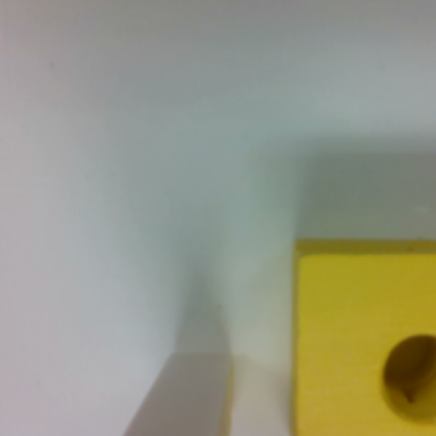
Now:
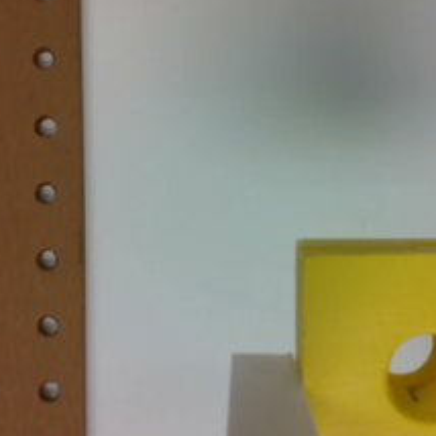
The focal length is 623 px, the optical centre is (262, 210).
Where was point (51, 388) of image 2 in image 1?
out of view
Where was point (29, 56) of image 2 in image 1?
out of view
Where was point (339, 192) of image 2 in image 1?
[382, 193]
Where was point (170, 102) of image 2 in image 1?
[110, 50]
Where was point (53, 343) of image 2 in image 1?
out of view
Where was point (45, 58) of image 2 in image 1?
out of view
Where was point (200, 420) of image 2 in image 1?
out of view
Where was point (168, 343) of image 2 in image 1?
[109, 434]
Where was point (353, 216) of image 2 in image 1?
[404, 232]
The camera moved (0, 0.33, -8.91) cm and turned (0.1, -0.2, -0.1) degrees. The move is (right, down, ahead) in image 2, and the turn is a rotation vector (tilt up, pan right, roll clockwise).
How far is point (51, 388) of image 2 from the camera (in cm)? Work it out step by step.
Match in image 1: out of view, so can't triangulate
Depth by eye ≈ 24.2 cm
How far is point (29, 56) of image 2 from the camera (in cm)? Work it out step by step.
Match in image 1: out of view, so can't triangulate
Depth by eye ≈ 23.6 cm
